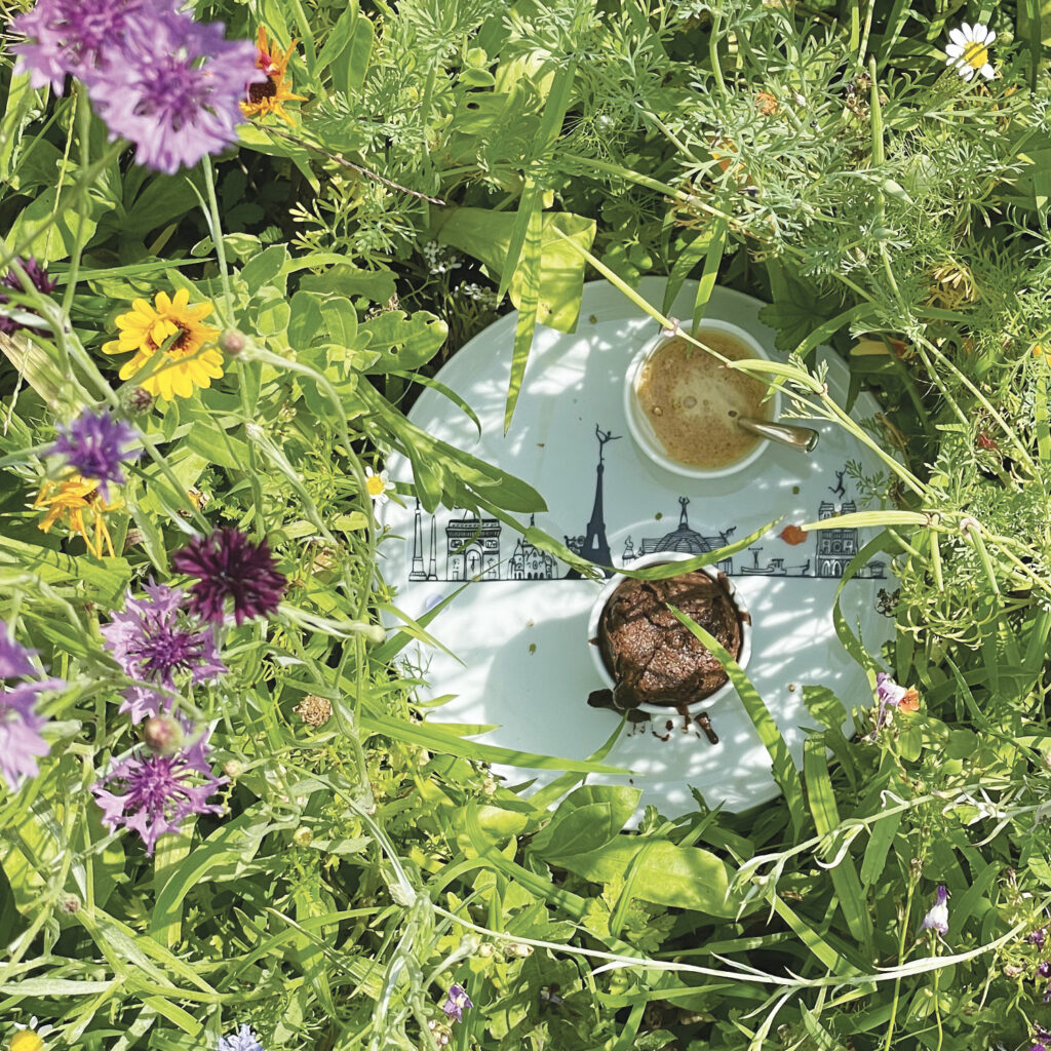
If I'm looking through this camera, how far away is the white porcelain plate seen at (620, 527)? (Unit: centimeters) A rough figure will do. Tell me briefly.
Roughly 63 centimeters.
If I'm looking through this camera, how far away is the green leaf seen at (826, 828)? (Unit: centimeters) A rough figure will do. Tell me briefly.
Roughly 59 centimeters.
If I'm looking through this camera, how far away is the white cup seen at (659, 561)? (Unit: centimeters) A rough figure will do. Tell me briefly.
Roughly 61 centimeters.
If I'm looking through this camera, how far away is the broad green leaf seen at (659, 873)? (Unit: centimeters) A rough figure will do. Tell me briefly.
Roughly 59 centimeters.
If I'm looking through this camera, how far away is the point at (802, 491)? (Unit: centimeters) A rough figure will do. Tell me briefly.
Roughly 63 centimeters.
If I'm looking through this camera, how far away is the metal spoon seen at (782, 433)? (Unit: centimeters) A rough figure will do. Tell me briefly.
Roughly 61 centimeters.
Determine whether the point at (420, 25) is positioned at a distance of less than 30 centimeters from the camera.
no
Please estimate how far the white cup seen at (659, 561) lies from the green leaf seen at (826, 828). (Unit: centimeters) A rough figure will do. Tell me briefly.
roughly 12 centimeters
